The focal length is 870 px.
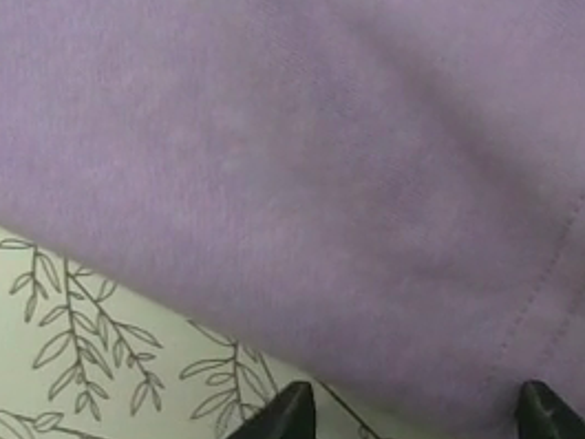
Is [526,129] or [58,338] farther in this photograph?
[58,338]

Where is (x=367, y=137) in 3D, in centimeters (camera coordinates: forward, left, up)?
(14.2, -1.2, 1.3)

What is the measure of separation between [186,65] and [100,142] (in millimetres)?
20

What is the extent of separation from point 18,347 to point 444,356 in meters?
0.077

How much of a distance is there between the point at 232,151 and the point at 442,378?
0.173 feet

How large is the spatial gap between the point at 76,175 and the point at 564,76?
0.269ft

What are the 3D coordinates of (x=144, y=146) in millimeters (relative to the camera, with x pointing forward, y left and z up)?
(149, 24, 12)

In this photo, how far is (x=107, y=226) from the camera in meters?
0.154

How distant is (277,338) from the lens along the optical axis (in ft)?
0.503

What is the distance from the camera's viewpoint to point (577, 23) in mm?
131

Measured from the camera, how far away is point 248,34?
0.142 metres

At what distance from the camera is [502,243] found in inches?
5.58

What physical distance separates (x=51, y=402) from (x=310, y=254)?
0.057m

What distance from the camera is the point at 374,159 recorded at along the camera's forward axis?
0.142m

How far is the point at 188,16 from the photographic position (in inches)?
5.63

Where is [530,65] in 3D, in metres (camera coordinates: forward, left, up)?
(0.134, -0.037, 0.024)

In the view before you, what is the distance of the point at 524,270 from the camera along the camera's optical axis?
0.142 meters

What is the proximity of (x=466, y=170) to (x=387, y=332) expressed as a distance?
0.103 ft

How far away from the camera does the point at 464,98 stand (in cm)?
13.7
